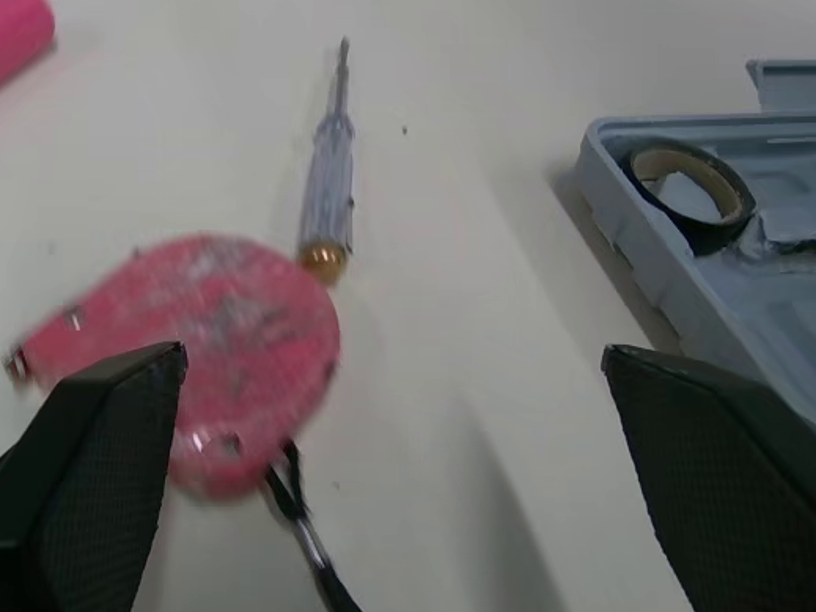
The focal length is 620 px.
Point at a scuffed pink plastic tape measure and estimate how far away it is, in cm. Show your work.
Location: (257, 328)
Opposite edges: (99, 283), (305, 417)
Size in pixels = √((305 - 99)² + (417 - 283)²) = 246 px
True size ≈ 5.4 cm
Distance = focal length × true size / size in pixels = 620 × 5.4 / 246 = 13.6 cm
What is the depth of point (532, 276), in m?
0.17
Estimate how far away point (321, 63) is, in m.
0.23
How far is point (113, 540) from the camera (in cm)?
7.3
